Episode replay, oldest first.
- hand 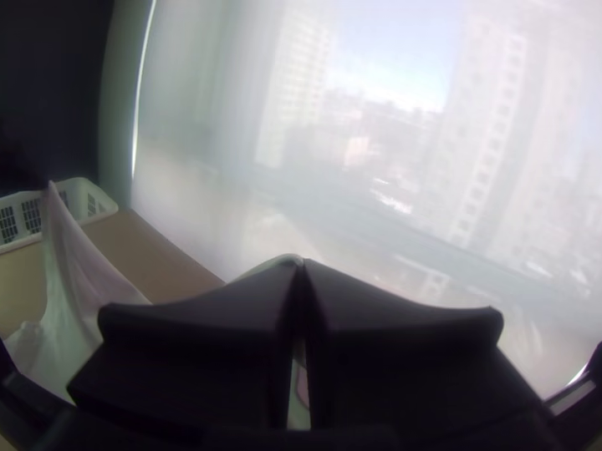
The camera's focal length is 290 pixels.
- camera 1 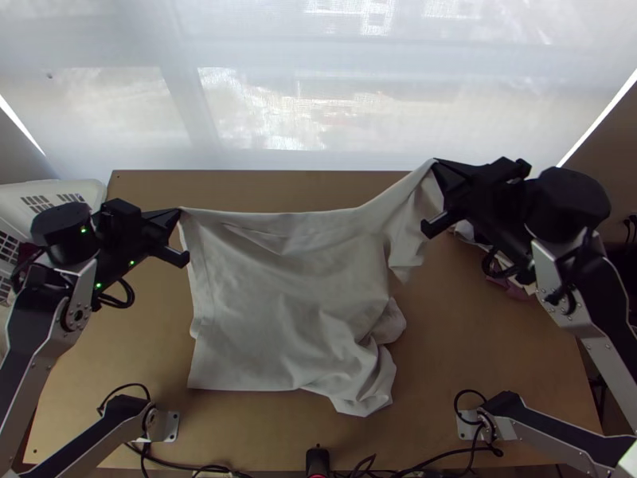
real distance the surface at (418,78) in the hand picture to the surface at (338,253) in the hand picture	0.473 metres
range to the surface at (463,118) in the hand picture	0.491 metres
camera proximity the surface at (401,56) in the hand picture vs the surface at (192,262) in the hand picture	The surface at (401,56) in the hand picture
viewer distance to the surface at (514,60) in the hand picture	0.384 metres
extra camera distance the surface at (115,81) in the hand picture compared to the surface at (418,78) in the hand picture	0.608 metres
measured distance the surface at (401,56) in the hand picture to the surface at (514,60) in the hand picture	0.253 metres
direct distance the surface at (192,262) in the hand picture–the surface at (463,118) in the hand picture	0.730 metres
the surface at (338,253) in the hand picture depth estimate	0.753 metres
